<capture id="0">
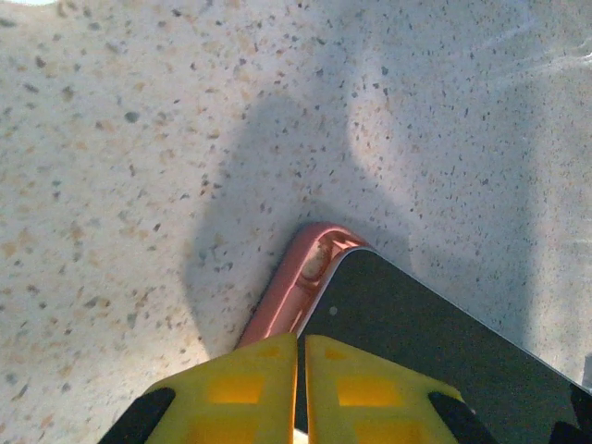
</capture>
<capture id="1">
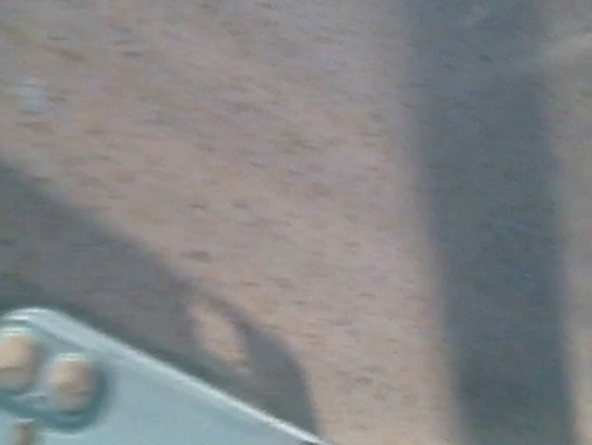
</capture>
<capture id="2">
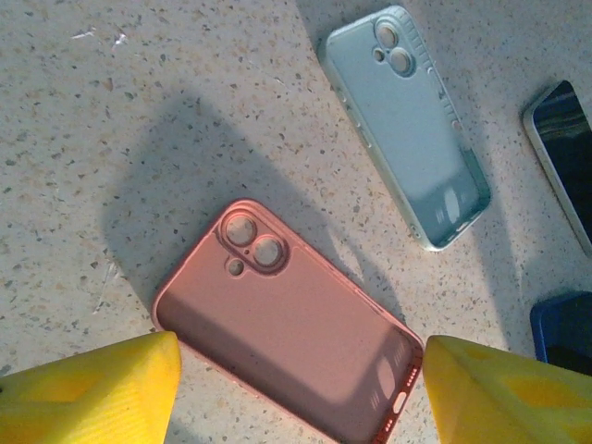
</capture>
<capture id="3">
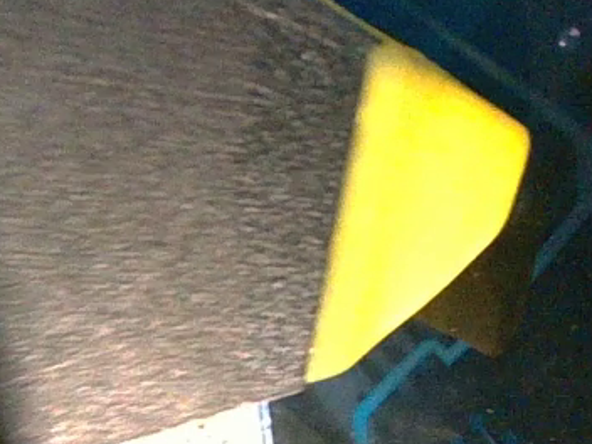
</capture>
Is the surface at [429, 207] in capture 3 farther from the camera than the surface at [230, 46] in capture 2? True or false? false
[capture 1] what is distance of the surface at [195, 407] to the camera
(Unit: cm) 21.0 centimeters
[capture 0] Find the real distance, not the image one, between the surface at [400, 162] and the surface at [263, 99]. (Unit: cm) 7.7 centimeters
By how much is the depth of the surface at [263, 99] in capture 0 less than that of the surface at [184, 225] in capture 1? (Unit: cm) 9.2 centimeters
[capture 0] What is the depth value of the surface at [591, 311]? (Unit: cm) 38.5 centimeters
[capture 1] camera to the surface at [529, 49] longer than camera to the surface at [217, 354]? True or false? true
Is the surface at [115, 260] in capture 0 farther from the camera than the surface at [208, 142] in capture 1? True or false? false
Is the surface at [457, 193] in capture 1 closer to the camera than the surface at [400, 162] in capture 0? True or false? false
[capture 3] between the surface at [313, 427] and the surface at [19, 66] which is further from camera the surface at [313, 427]
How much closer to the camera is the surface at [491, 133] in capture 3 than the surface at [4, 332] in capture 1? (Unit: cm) 9.8 centimeters
